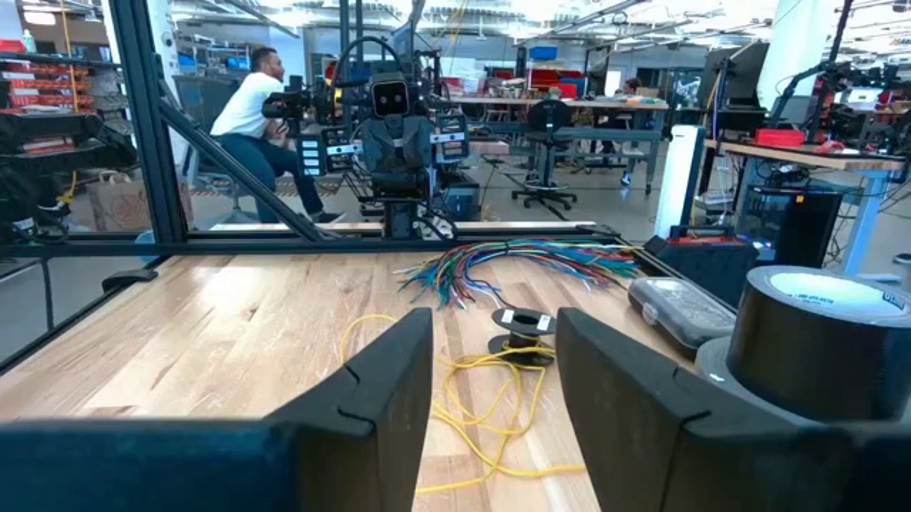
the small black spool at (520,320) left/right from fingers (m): 0.05 right
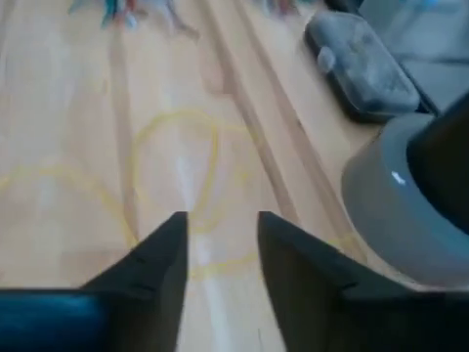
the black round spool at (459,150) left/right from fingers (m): 0.15 right
